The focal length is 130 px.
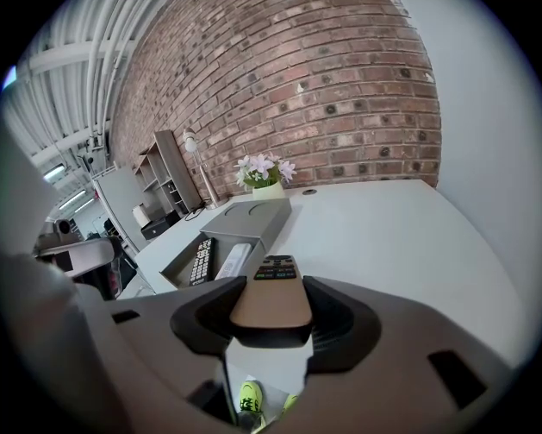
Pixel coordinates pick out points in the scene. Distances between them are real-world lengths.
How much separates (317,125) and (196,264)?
59.4 centimetres

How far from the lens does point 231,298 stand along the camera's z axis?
0.075 m

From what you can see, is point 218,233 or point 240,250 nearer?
point 240,250

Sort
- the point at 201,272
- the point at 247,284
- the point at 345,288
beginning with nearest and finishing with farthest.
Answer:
1. the point at 345,288
2. the point at 247,284
3. the point at 201,272

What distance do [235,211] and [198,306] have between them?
15.30 inches

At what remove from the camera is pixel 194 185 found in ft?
2.912

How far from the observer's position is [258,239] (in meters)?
0.272

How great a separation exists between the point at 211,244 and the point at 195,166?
71.0cm

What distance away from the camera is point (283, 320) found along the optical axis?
0.189 feet

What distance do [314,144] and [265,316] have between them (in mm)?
554

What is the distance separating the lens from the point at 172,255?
1.275ft

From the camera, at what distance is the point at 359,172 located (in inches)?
17.48

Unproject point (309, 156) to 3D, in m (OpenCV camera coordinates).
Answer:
(0.159, -0.249, 0.496)

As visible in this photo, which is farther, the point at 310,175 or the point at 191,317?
the point at 310,175

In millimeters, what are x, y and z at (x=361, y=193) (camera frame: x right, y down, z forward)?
(307, -78, 385)

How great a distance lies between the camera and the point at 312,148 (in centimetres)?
47.4

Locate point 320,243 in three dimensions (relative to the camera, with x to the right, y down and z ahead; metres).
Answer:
(0.105, 0.058, 0.267)

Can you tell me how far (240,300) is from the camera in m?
0.077

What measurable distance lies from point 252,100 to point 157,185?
1324 millimetres

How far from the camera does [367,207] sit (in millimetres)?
317

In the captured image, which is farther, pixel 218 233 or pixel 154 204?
pixel 154 204

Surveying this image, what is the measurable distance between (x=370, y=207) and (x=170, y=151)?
112.2 cm

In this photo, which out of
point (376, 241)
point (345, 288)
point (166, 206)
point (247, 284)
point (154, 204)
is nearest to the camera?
point (345, 288)
